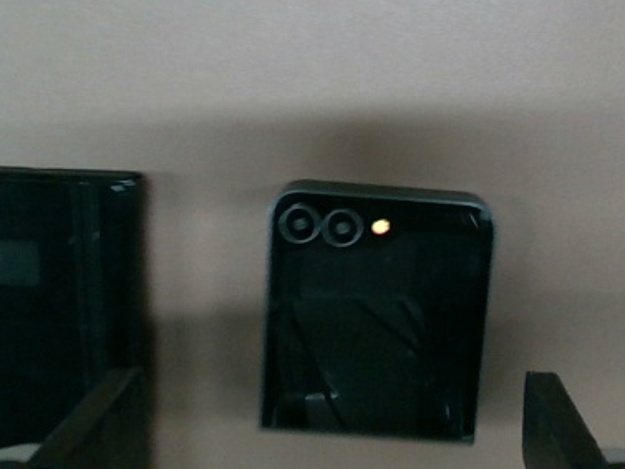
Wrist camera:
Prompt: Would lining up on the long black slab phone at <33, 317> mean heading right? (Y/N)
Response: N

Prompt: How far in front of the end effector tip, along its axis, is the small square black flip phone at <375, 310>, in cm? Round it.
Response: 4cm

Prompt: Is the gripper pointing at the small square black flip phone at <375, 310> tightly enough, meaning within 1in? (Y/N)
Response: Y

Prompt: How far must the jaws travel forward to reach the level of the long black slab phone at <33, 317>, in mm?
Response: 45mm

